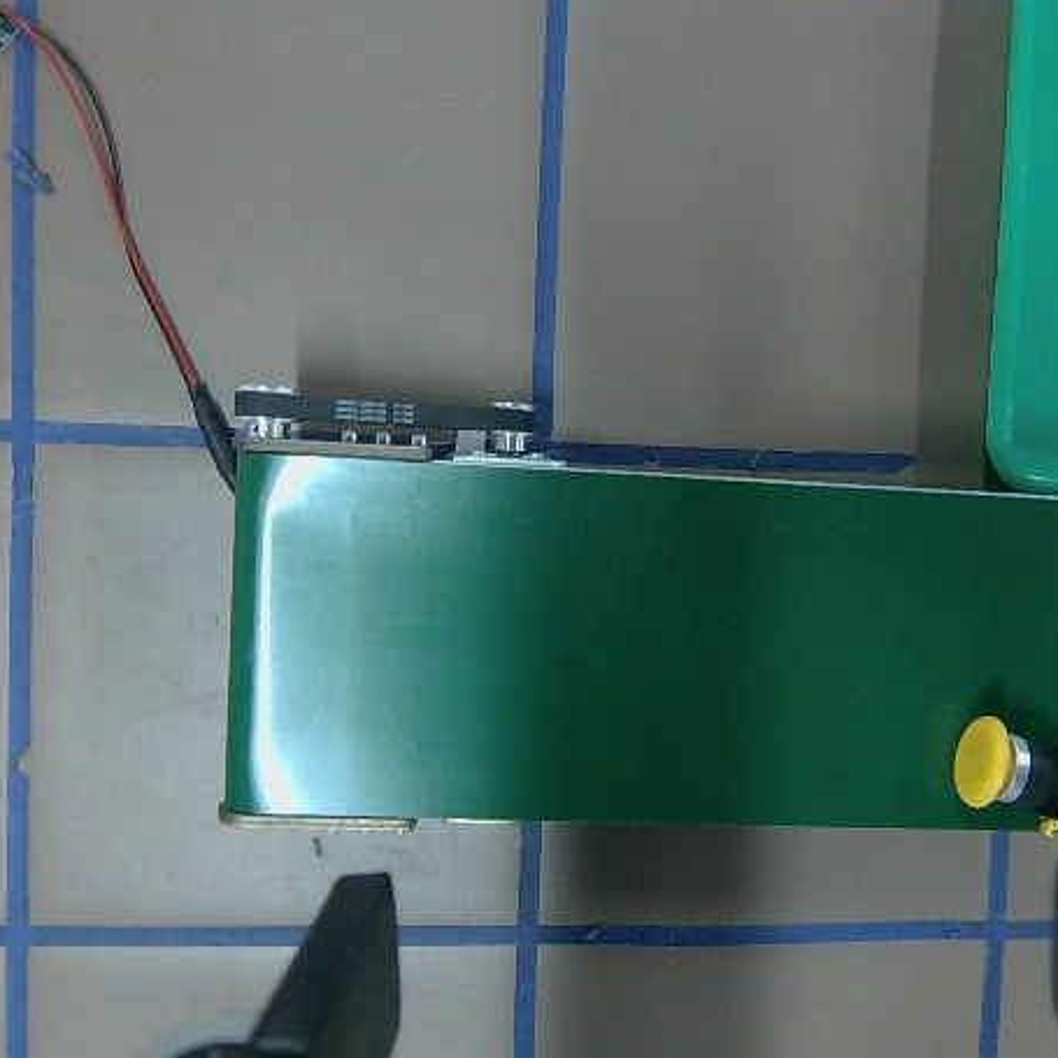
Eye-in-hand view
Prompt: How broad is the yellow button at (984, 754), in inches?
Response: 1.0 inches

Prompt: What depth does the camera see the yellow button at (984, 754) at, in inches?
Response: 18.0 inches

